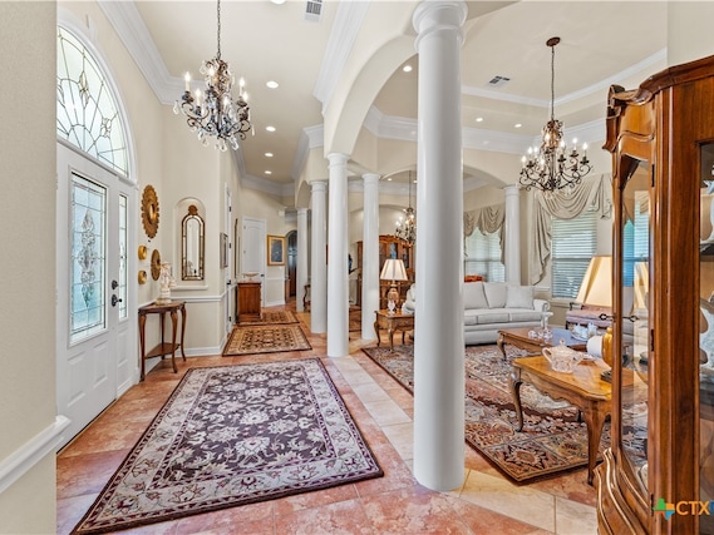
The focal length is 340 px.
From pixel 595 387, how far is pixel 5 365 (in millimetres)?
2509

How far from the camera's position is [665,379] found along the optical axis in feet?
2.48

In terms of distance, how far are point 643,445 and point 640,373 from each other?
19 cm

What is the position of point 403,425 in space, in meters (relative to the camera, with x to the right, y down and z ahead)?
(0.37, 1.27, 2.69)

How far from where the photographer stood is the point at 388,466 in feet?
6.97

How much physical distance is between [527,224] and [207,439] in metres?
6.88

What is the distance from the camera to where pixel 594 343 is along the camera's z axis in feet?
7.20

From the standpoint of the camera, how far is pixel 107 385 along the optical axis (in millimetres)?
3051

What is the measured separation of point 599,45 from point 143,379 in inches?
243

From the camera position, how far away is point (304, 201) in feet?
26.7

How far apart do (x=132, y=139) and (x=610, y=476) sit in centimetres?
442

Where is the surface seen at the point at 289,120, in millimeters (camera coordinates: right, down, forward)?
(-1104, -2401, 5498)

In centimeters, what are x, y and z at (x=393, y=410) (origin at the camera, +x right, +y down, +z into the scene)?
(32, 127, 298)

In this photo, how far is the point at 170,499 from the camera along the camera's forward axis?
1.83 metres

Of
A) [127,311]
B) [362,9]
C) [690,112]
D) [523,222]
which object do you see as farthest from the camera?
[523,222]

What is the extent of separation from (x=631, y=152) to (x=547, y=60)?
394 cm

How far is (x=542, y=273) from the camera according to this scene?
656cm

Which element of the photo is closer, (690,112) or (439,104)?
(690,112)

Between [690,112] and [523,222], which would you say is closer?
[690,112]

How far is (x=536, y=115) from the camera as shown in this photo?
17.4ft

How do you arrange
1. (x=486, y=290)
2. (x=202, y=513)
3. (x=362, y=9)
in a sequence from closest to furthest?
(x=202, y=513) → (x=362, y=9) → (x=486, y=290)

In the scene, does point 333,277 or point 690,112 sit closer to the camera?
point 690,112

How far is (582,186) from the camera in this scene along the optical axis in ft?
19.1
